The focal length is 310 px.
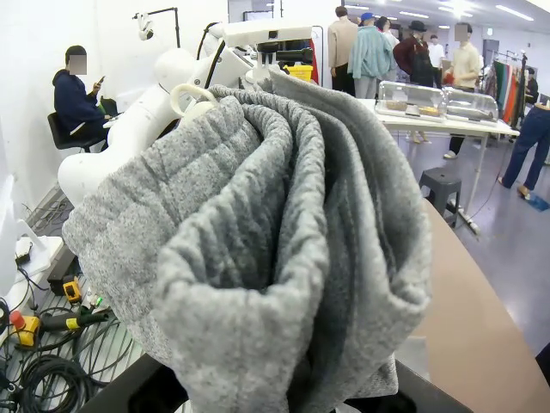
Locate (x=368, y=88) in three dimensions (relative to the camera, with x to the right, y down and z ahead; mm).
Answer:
(1144, -1550, 3535)

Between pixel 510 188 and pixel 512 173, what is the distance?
21.3 centimetres

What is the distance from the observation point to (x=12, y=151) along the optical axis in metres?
1.877

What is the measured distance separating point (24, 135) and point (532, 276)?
415.3 cm

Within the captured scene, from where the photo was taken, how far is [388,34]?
3.289 m

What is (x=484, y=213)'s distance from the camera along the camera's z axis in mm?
2331

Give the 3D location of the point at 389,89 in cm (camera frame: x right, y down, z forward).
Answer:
(71.5, -78.1, 176.4)

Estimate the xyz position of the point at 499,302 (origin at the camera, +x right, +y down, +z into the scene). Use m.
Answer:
(0.465, 0.184, 0.512)

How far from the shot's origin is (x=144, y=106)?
0.641 m

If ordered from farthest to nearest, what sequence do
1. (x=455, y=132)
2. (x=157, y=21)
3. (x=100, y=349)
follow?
(x=157, y=21)
(x=455, y=132)
(x=100, y=349)

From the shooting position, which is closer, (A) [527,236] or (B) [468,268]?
(B) [468,268]

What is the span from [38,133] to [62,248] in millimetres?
2187

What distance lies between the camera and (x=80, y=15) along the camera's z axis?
8.009ft

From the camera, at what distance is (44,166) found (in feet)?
7.814

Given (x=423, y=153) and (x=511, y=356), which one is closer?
(x=511, y=356)

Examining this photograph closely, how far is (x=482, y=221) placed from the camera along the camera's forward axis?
87.99 inches

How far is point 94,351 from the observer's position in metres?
0.601

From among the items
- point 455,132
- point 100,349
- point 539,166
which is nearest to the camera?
point 100,349

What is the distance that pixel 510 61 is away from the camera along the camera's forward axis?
331.7 cm

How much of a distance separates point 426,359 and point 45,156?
3222 mm

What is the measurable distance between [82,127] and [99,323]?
7.503ft

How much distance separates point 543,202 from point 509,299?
1734 mm

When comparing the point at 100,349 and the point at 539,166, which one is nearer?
the point at 100,349
